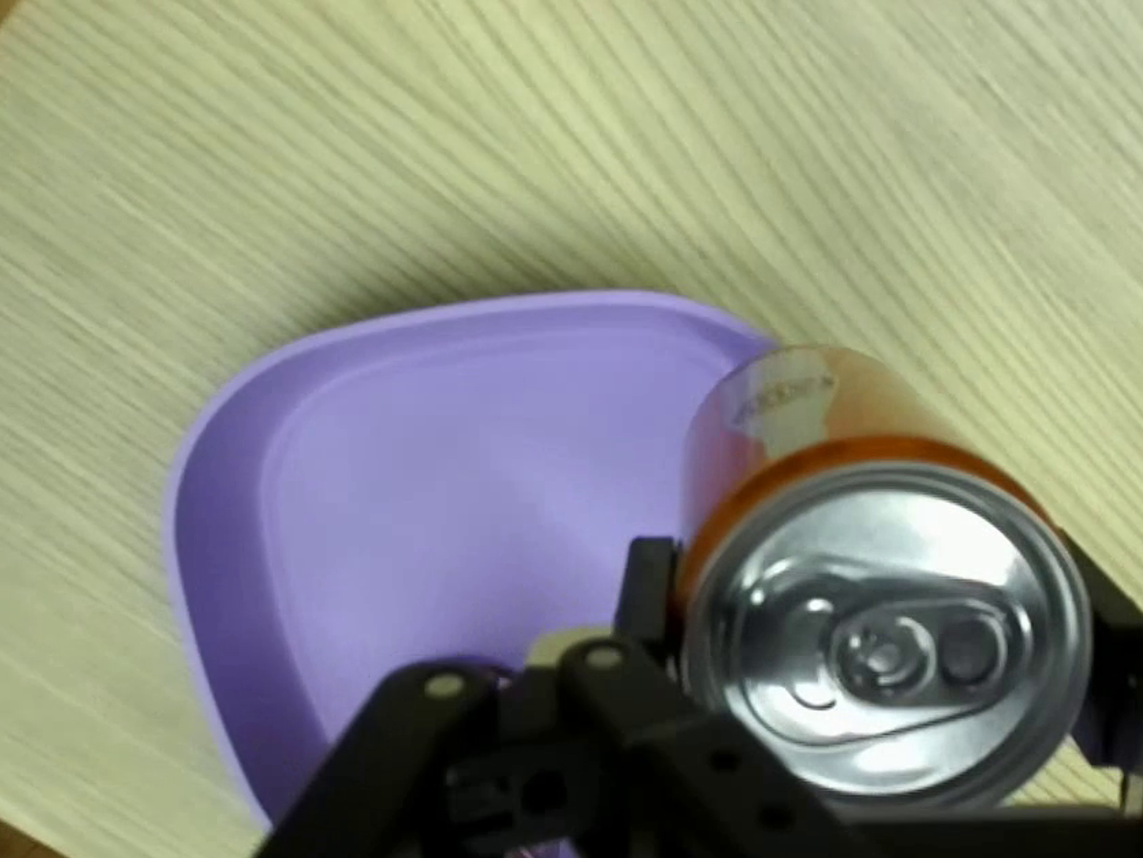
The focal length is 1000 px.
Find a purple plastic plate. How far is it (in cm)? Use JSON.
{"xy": [426, 473], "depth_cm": 28.3}
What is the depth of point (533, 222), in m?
0.26
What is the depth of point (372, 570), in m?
0.29
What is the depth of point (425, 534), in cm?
29.0
